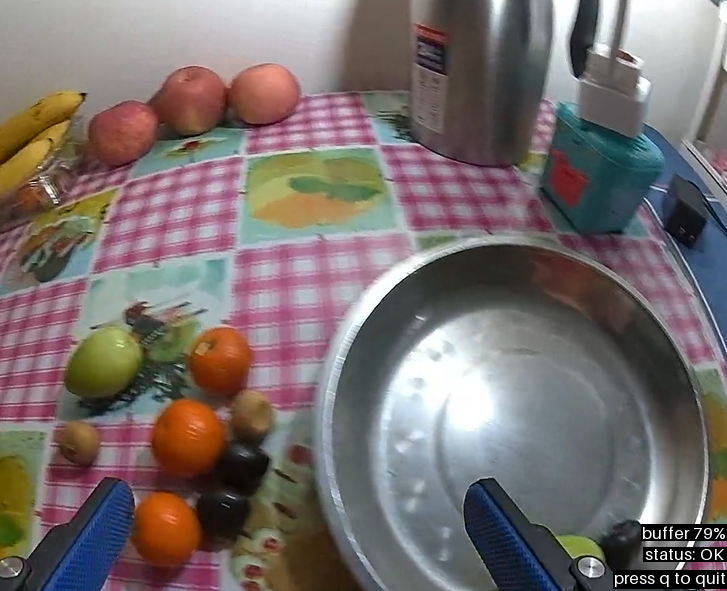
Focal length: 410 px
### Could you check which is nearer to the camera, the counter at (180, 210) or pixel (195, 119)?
the counter at (180, 210)

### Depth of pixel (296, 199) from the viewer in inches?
about 12.3 inches

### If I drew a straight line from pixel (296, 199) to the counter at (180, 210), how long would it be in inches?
about 3.9 inches

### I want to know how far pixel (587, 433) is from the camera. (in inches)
about 8.0 inches

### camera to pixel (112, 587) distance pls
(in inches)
about 5.5 inches

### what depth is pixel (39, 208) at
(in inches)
about 13.0 inches

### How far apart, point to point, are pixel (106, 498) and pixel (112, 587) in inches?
about 5.4 inches

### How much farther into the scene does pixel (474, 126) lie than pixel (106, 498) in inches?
about 9.8 inches

